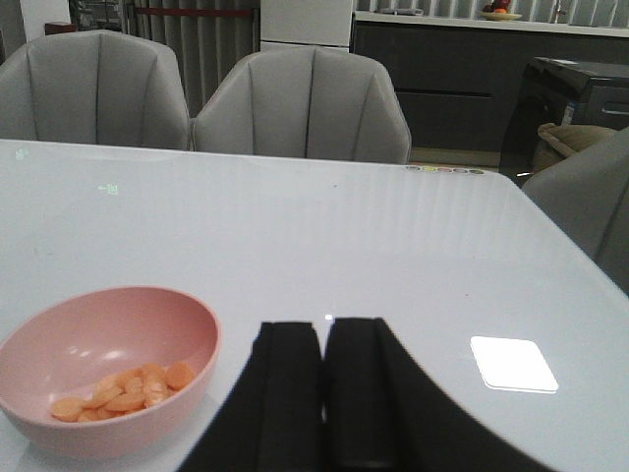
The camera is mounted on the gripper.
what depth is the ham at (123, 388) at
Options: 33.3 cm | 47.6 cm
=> 33.3 cm
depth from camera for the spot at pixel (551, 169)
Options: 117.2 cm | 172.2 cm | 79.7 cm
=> 79.7 cm
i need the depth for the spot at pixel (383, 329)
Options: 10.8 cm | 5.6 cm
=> 10.8 cm
